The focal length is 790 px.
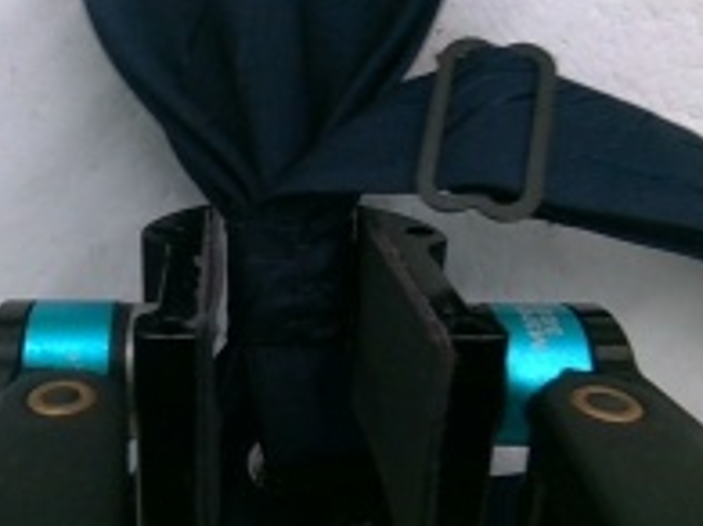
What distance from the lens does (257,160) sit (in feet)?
0.30

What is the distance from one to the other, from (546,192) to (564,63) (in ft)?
0.14

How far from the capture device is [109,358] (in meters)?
0.08

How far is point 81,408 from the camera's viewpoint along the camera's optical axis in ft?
0.22

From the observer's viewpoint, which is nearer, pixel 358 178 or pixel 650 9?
pixel 358 178

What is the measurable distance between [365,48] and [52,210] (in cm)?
5.6

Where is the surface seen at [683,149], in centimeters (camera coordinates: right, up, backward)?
(3.6, 1.3, -9.3)

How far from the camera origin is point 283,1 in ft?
0.30

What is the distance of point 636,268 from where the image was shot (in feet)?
0.40

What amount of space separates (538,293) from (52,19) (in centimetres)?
8.3

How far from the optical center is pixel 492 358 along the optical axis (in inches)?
3.03

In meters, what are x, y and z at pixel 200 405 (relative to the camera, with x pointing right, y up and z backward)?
(-0.015, -0.014, -0.076)

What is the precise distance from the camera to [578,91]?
8.7cm

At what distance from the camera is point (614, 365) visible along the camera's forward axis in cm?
8.2

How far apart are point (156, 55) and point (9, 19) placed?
40mm

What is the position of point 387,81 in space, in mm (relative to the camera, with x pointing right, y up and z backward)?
(4, 21, -93)

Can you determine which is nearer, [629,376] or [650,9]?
[629,376]

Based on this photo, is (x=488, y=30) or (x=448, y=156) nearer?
(x=448, y=156)

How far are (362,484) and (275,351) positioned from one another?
0.063 feet

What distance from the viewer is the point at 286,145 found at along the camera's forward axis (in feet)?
0.30
